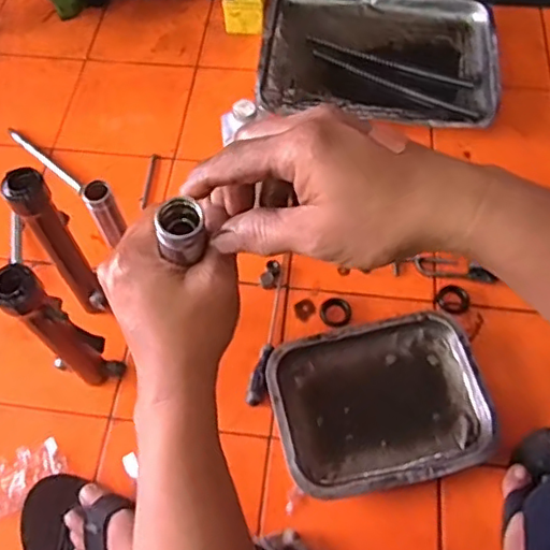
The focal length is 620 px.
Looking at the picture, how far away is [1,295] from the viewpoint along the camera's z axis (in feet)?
1.80

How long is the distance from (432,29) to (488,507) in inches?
29.95

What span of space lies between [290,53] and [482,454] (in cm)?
68.0

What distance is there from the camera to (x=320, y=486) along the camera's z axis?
72.6 centimetres

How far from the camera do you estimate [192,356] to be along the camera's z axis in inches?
13.48

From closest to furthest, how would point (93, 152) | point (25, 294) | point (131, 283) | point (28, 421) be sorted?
point (131, 283) → point (25, 294) → point (28, 421) → point (93, 152)

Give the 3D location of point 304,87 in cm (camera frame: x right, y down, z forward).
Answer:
(4.8, -31.6, 101.2)

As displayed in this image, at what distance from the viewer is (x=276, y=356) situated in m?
0.79

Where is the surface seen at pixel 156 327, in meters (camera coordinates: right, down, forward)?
(-0.065, 0.027, 0.342)

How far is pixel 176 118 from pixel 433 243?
2.610ft

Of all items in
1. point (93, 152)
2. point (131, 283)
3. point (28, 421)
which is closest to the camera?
point (131, 283)

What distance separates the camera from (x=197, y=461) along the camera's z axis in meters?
0.34

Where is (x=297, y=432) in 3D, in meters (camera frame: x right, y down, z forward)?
(0.025, 0.183, 0.767)

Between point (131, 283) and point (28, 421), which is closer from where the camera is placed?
point (131, 283)

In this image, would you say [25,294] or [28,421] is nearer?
[25,294]

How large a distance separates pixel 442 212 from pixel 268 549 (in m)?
0.53

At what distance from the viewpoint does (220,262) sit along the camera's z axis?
0.34 metres

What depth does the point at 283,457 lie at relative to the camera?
76.6 centimetres

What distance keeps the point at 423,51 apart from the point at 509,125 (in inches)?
7.90

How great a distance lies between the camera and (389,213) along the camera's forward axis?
0.934 feet

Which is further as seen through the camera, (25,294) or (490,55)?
(490,55)

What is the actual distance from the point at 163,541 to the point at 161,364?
87 mm

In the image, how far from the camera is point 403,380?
2.649ft
